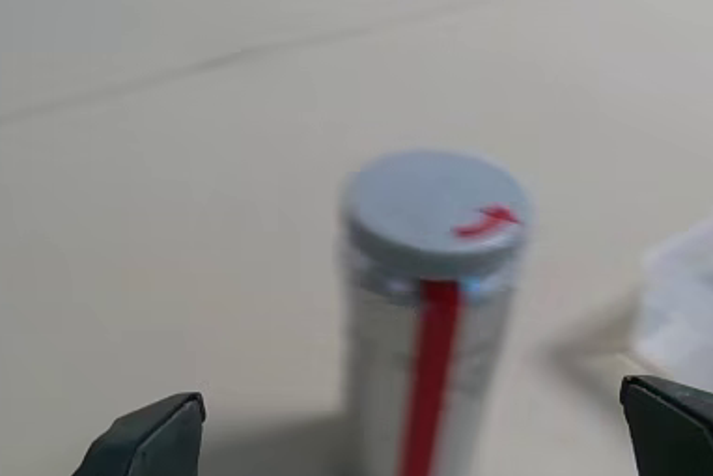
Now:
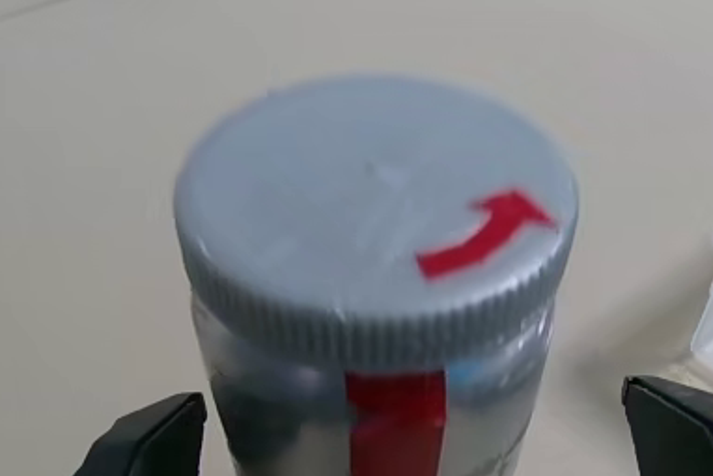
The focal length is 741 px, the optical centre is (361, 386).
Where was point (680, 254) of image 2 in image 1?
[631, 283]
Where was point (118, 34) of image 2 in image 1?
[225, 103]
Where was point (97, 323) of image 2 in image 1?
[223, 301]
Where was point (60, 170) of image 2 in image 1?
[190, 198]
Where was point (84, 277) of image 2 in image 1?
[212, 271]
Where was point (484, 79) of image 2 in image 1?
[498, 153]
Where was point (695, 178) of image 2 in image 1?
[648, 233]
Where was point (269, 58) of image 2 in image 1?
[338, 128]
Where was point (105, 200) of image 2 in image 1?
[223, 221]
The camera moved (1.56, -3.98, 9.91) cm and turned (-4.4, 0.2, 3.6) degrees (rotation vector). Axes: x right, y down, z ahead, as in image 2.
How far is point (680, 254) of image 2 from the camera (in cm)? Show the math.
In image 1: (631, 283)
Lens distortion: small
With the camera's turn undone = (631, 283) rotated by (4.4, -0.2, -3.6) degrees = (623, 207)
Shift in x = 623 - 680 = -57 px
Pixels from centre = 623 - 361 = 262 px
Depth = (focal length · move right - pixels from centre · move ahead) / shift = (741 · 1.56 - 262 · 9.91) / (-57) = (1155.96 - 2596.42) / (-57) = -1440.46 / (-57) = 25.3 cm
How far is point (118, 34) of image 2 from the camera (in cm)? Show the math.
In image 1: (225, 103)
Lens distortion: small
With the camera's turn undone = (225, 103) rotated by (4.4, -0.2, -3.6) degrees = (198, 45)
Shift in x = 198 - 118 = 80 px
Pixels from centre = 198 - 361 = -163 px
Depth = (focal length · move right - pixels from centre · move ahead) / shift = (741 · 1.56 - (-163) · 9.91) / 80 = (1155.96 - (-1615.33)) / 80 = 2771.29 / 80 = 34.6 cm
